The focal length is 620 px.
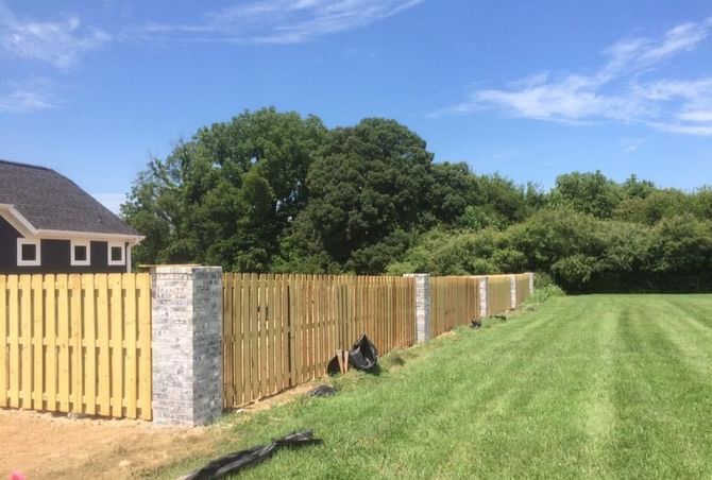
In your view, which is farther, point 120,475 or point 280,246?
point 280,246

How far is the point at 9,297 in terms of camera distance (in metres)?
7.93

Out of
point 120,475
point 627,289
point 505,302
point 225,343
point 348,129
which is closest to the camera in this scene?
point 120,475

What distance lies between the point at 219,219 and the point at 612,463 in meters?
50.8

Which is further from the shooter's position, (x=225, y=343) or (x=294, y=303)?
(x=294, y=303)

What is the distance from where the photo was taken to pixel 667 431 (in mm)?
6070

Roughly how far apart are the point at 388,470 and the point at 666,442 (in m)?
2.69

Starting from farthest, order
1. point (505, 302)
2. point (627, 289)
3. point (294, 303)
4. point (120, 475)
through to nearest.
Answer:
point (627, 289), point (505, 302), point (294, 303), point (120, 475)

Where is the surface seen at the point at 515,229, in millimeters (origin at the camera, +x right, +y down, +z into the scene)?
(10511, -664, 40844)

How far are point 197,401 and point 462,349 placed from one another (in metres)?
7.24

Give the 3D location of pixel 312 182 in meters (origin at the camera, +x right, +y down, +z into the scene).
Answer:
(-3.48, -4.68, 50.19)

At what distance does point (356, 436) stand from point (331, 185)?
140 feet

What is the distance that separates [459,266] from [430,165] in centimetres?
1491

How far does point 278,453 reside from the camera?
17.9 ft

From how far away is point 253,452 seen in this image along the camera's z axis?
530 centimetres

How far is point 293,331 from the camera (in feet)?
29.2

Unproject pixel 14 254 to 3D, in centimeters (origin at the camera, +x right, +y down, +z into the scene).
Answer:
(-1383, 58, 2516)

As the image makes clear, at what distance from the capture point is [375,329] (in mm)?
11992

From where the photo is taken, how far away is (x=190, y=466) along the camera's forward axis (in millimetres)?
5312

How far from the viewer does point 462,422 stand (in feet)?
21.6

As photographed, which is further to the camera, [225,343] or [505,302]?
[505,302]

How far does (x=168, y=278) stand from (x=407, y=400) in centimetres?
322

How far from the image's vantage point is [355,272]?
4675 centimetres
